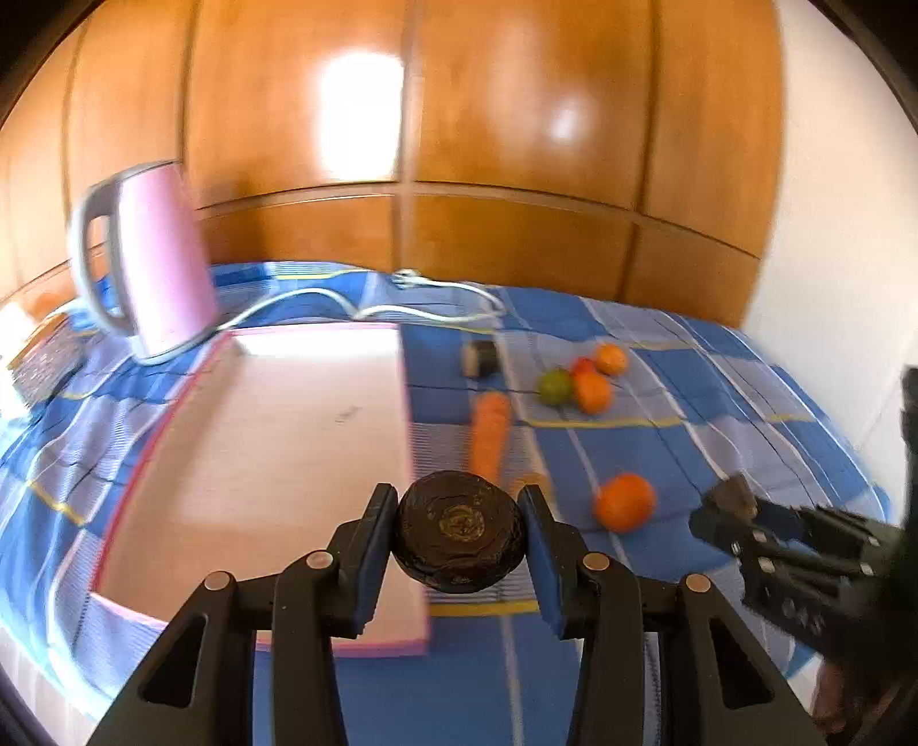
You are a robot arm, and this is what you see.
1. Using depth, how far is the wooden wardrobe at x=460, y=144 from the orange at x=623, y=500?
48.8 cm.
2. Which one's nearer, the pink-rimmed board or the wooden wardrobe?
The pink-rimmed board.
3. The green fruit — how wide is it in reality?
3.4 cm.
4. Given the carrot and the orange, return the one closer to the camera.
The orange.
